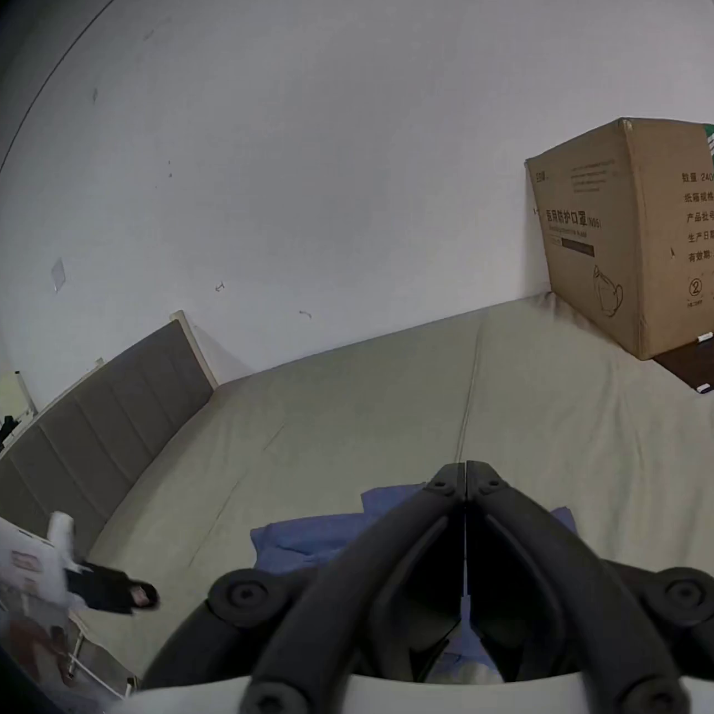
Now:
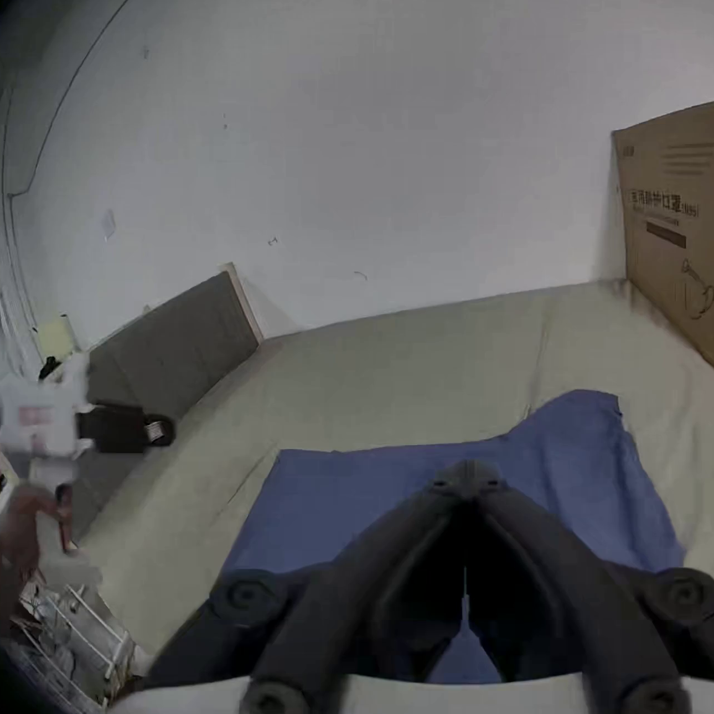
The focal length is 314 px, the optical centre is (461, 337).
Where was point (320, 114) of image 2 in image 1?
[259, 163]
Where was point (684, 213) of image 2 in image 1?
[589, 226]
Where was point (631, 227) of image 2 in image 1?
[549, 244]
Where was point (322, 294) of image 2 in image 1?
[270, 336]
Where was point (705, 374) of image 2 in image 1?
[625, 362]
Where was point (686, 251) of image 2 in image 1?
[595, 258]
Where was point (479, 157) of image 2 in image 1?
[406, 195]
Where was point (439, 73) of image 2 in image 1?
[366, 120]
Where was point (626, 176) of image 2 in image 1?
[541, 199]
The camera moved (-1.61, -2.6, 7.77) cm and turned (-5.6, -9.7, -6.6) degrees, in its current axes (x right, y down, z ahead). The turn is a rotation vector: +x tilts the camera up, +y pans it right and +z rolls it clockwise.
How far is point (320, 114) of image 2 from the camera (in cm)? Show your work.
Same point in image 1: (259, 163)
Lens distortion: too large to triangulate
Depth by eye ≈ 81.4 cm
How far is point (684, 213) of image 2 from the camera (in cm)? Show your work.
Same point in image 1: (589, 226)
Lens distortion: too large to triangulate
Depth by eye ≈ 52.5 cm
